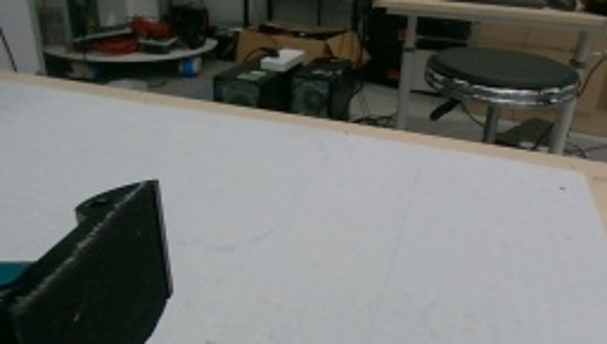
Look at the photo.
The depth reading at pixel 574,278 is 10.3 inches.
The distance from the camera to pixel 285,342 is 8.6 inches.
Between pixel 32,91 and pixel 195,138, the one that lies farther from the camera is pixel 32,91.
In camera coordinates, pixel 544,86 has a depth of 37.9 inches.
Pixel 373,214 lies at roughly 12.5 inches from the camera.
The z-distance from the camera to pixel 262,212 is 12.6 inches.
